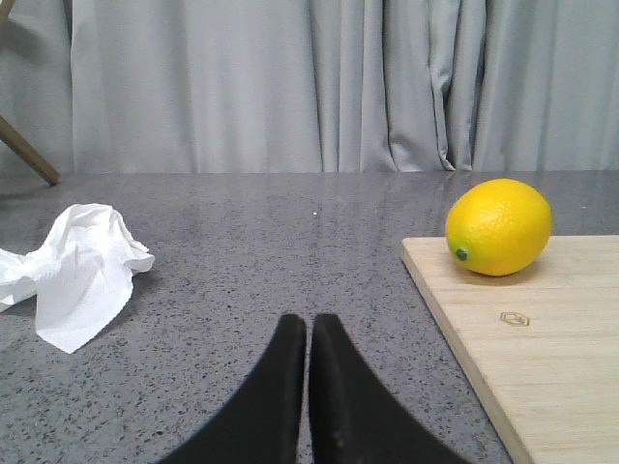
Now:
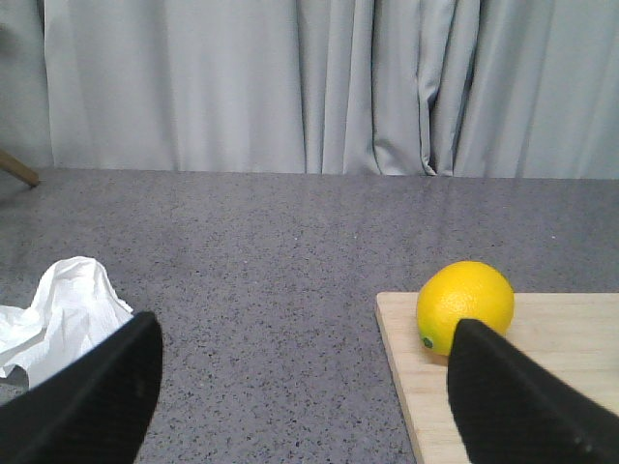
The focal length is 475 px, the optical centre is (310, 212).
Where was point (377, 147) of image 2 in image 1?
[393, 144]
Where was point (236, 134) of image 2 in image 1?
[253, 134]
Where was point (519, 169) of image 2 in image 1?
[540, 163]
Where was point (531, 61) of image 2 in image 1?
[540, 53]
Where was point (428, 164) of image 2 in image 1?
[446, 158]
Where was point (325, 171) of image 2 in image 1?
[342, 170]
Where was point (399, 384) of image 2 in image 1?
[434, 300]
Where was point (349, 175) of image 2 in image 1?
[366, 172]
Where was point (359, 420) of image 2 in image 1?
[392, 336]
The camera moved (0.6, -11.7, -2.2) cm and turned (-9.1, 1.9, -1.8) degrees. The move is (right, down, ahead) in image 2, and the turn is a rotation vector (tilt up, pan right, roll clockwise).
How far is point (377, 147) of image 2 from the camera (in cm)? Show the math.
In image 1: (393, 144)
Lens distortion: small
Corrected for the turn = (393, 144) rotated by (9.1, -1.9, 1.8) degrees = (383, 68)
Disparity in y = 68 - 147 = -79 px
Pixels from centre = 68 - 212 = -144 px
Depth = (focal length * move down - pixels from centre * move ahead) / disparity = (475 * (-11.7) - (-144) * (-2.2)) / (-79) = (-5557.5 - 316.8) / (-79) = -5874.3 / (-79) = 74.4 cm
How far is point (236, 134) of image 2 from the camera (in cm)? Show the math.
In image 1: (253, 134)
Lens distortion: small
Corrected for the turn = (253, 134) rotated by (9.1, -1.9, 1.8) degrees = (238, 51)
Disparity in y = 51 - 134 = -83 px
Pixels from centre = 51 - 212 = -161 px
Depth = (focal length * move down - pixels from centre * move ahead) / disparity = (475 * (-11.7) - (-161) * (-2.2)) / (-83) = (-5557.5 - 354.2) / (-83) = -5911.7 / (-83) = 71.2 cm
